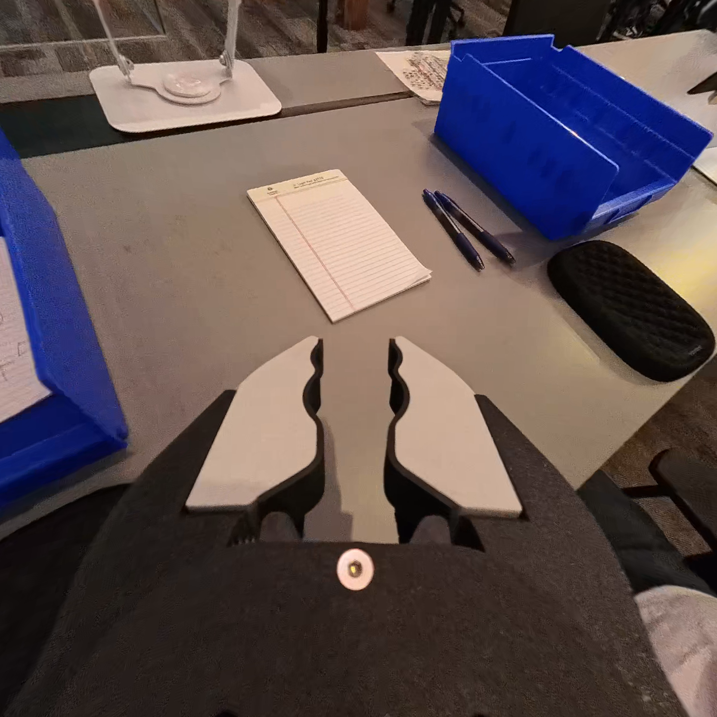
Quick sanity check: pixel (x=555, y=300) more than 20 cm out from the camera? yes
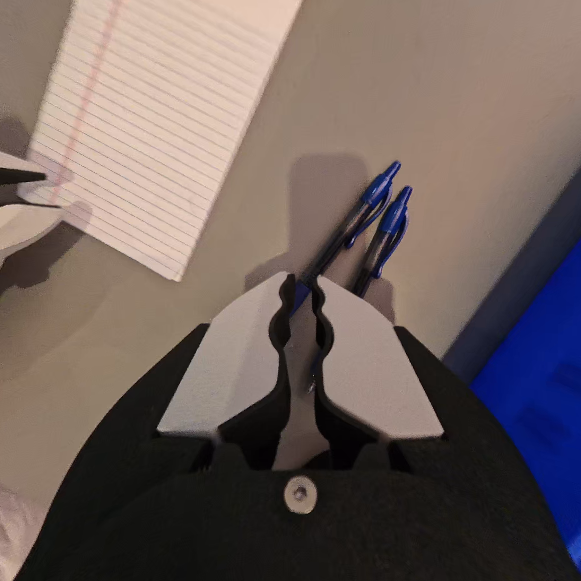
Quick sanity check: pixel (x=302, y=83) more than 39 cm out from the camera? no
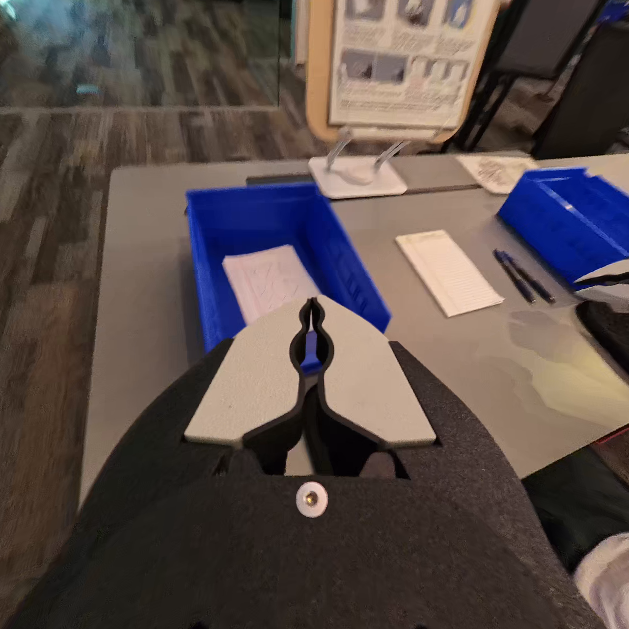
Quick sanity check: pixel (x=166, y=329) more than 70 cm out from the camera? no
